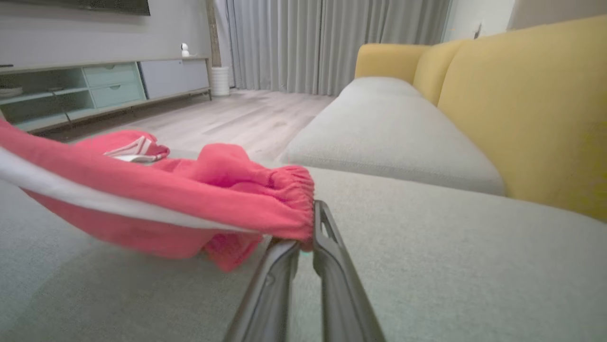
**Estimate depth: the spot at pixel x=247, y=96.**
Roughly 333.9 cm

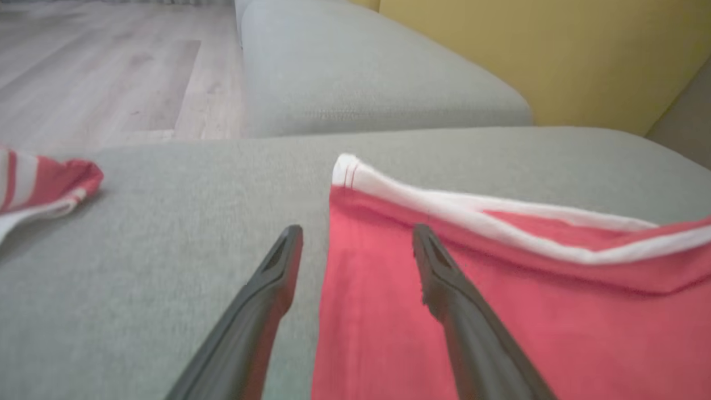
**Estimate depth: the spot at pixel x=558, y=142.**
Roughly 34.2 cm

